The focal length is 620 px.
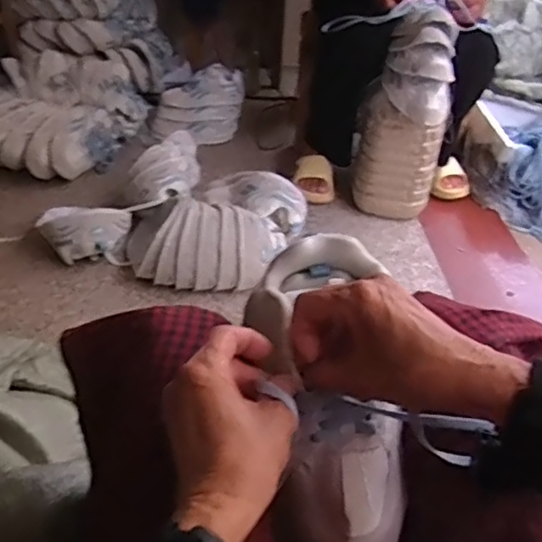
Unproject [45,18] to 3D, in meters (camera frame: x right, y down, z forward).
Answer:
(-0.594, -0.671, 1.662)

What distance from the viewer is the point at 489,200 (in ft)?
4.870

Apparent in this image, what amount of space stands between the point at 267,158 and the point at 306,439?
4.175 ft

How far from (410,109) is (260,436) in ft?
3.259

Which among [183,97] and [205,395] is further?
[183,97]

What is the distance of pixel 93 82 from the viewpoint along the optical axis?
1570mm

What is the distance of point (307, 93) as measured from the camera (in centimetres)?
150.7

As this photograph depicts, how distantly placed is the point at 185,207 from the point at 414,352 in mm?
811

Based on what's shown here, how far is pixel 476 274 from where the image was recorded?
1.303 metres

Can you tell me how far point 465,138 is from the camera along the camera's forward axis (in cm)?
159.3

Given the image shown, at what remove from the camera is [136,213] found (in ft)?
4.465

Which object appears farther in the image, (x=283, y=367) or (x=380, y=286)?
(x=283, y=367)

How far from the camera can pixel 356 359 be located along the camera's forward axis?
0.405 m

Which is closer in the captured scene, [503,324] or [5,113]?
[503,324]

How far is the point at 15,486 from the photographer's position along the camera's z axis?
549 millimetres

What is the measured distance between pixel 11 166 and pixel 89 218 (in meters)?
0.379

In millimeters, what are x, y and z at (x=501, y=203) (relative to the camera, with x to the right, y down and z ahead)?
(563, -165, 1474)

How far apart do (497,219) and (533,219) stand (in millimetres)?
86

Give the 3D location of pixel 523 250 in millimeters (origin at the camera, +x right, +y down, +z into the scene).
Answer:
(576, -47, 1380)

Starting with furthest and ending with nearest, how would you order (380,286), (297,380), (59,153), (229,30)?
1. (229,30)
2. (59,153)
3. (297,380)
4. (380,286)

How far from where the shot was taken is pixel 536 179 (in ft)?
4.602

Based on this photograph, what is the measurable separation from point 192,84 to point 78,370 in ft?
4.132

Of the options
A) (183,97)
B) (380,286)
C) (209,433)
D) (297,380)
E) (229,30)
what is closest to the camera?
(209,433)
